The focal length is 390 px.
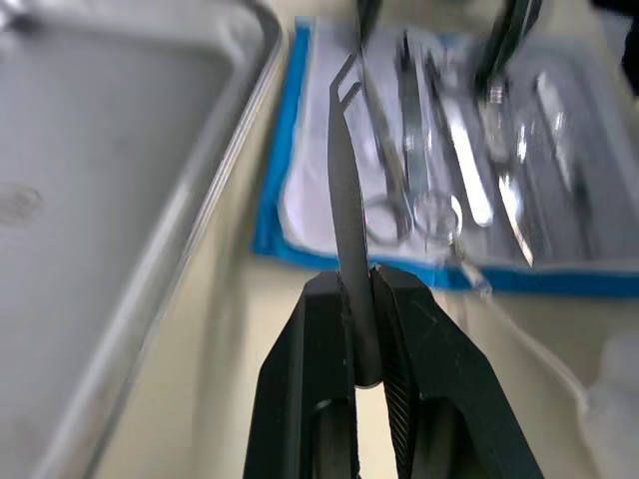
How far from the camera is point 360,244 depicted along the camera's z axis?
0.098m

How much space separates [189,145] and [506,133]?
17.6 cm

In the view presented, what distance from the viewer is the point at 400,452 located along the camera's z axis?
0.221 feet

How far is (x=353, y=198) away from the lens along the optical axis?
0.107 m

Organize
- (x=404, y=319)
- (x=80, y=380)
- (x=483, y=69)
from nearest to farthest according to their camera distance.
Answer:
(x=404, y=319), (x=80, y=380), (x=483, y=69)

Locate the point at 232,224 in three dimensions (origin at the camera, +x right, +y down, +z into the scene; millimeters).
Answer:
(-42, -7, 187)

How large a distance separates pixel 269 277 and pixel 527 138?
0.528 feet

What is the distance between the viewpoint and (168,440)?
0.471 ft

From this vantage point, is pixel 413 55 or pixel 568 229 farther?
pixel 413 55

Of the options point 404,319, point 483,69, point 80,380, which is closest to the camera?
point 404,319

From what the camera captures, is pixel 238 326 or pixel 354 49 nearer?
pixel 238 326

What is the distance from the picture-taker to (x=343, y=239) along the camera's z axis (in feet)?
0.327

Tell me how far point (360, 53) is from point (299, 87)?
0.167 ft

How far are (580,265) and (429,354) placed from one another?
154 mm

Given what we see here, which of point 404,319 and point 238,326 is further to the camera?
point 238,326

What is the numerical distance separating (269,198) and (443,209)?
0.085m

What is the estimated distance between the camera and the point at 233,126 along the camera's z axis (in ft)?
0.701

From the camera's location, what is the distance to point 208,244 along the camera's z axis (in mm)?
181

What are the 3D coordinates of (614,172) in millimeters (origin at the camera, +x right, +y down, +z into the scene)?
(156, -36, 204)

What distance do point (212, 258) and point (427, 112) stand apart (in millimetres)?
142

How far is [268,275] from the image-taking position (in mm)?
179

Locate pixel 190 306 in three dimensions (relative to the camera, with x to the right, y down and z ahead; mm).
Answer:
(-56, 29, 169)

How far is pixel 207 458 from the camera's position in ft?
0.475
